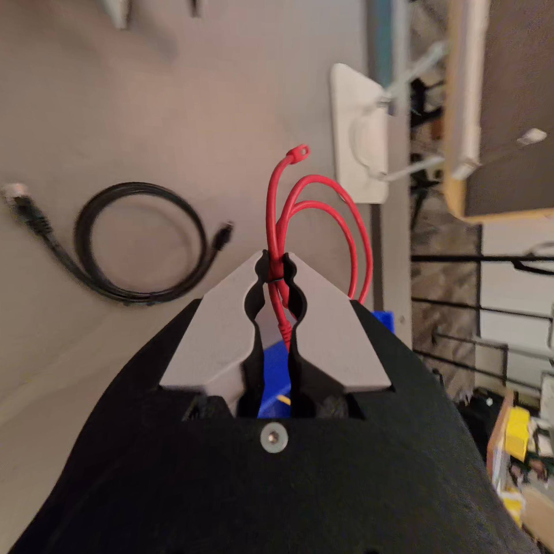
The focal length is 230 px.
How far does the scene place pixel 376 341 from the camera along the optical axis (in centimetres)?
7.7

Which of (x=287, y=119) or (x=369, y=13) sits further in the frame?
(x=369, y=13)

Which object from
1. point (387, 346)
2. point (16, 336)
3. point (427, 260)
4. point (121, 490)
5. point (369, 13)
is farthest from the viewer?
point (427, 260)

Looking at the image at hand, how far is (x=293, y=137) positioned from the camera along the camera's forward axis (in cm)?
34.2

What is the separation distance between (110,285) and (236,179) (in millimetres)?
182

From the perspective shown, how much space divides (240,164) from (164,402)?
29.0 cm

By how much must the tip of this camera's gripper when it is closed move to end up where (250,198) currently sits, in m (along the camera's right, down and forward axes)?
(-0.036, -0.088, 0.151)

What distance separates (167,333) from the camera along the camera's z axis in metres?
0.078

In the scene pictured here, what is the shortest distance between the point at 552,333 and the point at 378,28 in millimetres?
1452

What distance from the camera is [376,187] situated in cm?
48.2

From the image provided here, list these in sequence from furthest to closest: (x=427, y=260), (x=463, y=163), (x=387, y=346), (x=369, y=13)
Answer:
(x=427, y=260) > (x=369, y=13) > (x=463, y=163) > (x=387, y=346)

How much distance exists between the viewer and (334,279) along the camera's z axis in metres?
0.425

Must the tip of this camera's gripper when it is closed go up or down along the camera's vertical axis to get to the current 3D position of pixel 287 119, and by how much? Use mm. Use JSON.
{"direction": "up", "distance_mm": 210}

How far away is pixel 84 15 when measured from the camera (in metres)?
0.193

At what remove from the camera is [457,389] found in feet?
11.516

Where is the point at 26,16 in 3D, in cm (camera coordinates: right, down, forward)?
(-18.7, -19.4, 17.3)

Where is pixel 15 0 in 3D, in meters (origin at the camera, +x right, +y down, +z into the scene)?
(-0.191, -0.202, 0.170)

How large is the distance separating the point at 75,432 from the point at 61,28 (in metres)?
0.337

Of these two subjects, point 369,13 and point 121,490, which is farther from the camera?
point 369,13

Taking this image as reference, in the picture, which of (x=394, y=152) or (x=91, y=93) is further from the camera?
(x=394, y=152)

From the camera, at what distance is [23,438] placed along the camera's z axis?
18.7 centimetres

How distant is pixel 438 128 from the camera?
2.219 m

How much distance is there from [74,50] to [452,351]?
13.836ft

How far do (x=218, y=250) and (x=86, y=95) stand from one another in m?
0.172

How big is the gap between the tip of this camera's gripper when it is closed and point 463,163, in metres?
0.302

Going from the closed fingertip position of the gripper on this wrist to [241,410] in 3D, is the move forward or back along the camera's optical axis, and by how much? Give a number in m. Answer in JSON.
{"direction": "forward", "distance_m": 0.081}

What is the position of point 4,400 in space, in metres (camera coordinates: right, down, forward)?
(-0.210, 0.095, 0.179)
